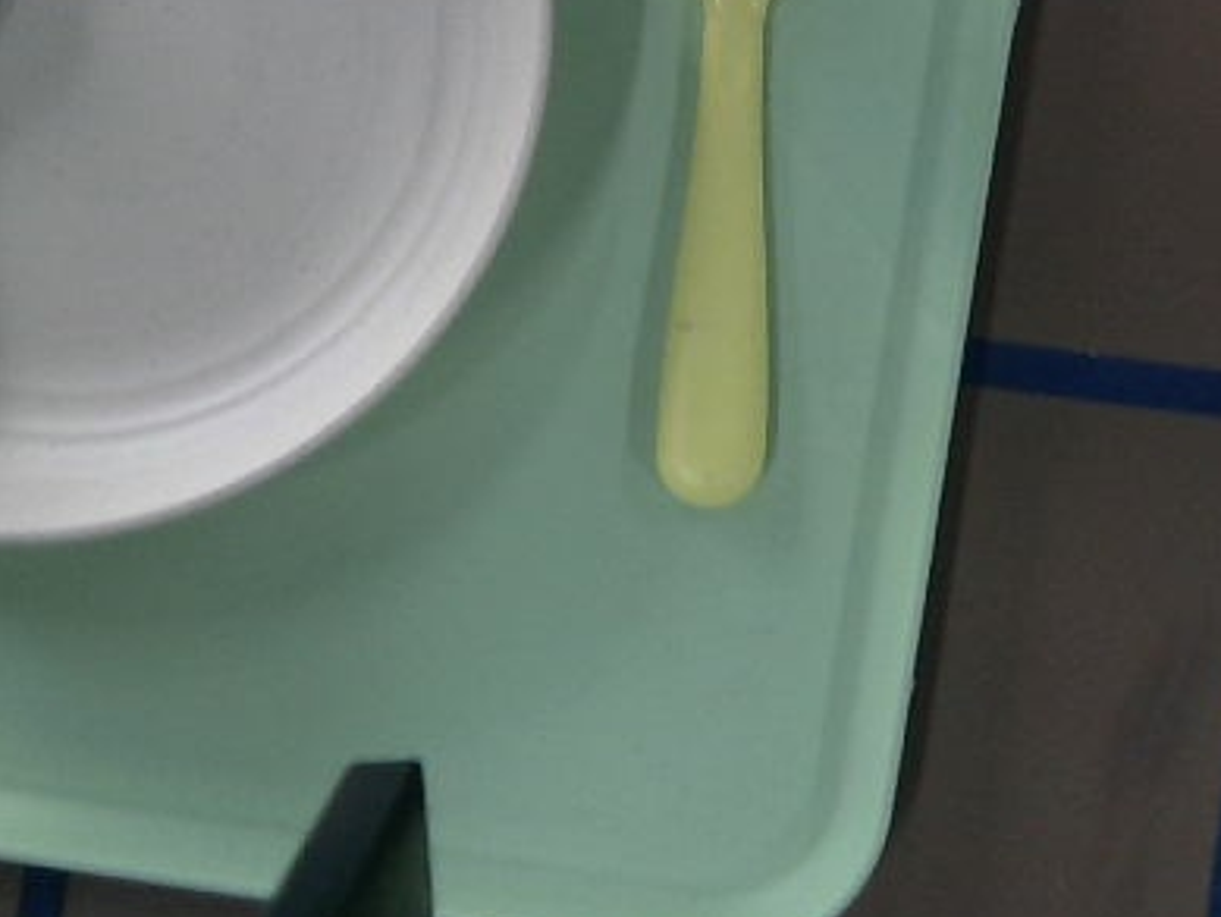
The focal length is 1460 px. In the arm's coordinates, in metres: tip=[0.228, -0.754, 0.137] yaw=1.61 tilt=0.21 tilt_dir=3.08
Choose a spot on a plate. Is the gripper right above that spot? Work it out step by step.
Plate: pixel (215, 133)
Going straight down, the gripper lands at: (808, 616)
Gap right in the image ≈ -0.116 m
Gap up in the image ≈ 0.100 m
Image right, in the arm's axes = (cos(yaw), sin(yaw)) = (cos(1.61), sin(1.61)) = (-0.039, 0.999)
Image up, in the arm's axes = (-sin(yaw), cos(yaw)) = (-0.999, -0.039)
Move = gap right × image right + gap up × image up = -0.116 × (-0.039, 0.999) + 0.100 × (-0.999, -0.039) = (-0.095, -0.120) m
Goal = tip + move = (0.228, -0.754) + (-0.095, -0.120) = (0.133, -0.874) m
Length of the move = √((-0.095)² + (-0.120)²) = 0.153 m
Lined up (within 0.02 m)? 0.153 ≥ 0.02, so no
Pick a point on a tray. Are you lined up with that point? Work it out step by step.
Tray: pixel (528, 698)
Going straight down, the gripper lands at: (808, 616)
Gap right in the image ≈ -0.057 m
Gap up in the image ≈ -0.015 m
Image right, in the arm's axes = (cos(yaw), sin(yaw)) = (cos(1.61), sin(1.61)) = (-0.039, 0.999)
Image up, in the arm's axes = (-sin(yaw), cos(yaw)) = (-0.999, -0.039)
Move = gap right × image right + gap up × image up = -0.057 × (-0.039, 0.999) + (-0.015) × (-0.999, -0.039) = (0.017, -0.056) m
Goal = tip + move = (0.228, -0.754) + (0.017, -0.056) = (0.245, -0.810) m
Length of the move = √(0.017² + (-0.056)²) = 0.059 m
Lined up (within 0.02 m)? 0.059 ≥ 0.02, so no
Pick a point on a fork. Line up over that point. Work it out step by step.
Fork: pixel (723, 117)
Going straight down, the gripper lands at: (808, 616)
Gap right in the image ≈ -0.014 m
Gap up in the image ≈ 0.101 m
Image right, in the arm's axes = (cos(yaw), sin(yaw)) = (cos(1.61), sin(1.61)) = (-0.039, 0.999)
Image up, in the arm's axes = (-sin(yaw), cos(yaw)) = (-0.999, -0.039)
Move = gap right × image right + gap up × image up = -0.014 × (-0.039, 0.999) + 0.101 × (-0.999, -0.039) = (-0.100, -0.018) m
Goal = tip + move = (0.228, -0.754) + (-0.100, -0.018) = (0.128, -0.772) m
Length of the move = √((-0.100)² + (-0.018)²) = 0.102 m
Already lined up (within 0.02 m)? 0.102 ≥ 0.02, so no
